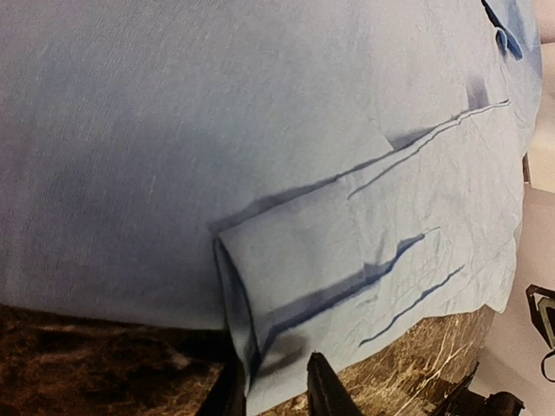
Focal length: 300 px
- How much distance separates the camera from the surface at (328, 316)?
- 10.9 centimetres
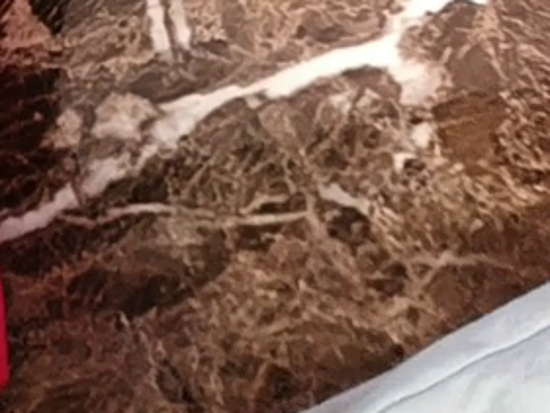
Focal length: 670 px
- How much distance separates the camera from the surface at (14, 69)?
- 15.0 centimetres
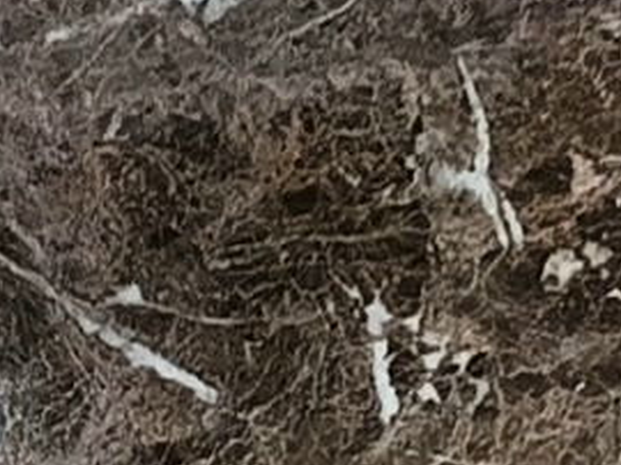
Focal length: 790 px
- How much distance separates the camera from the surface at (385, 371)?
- 24.8 centimetres
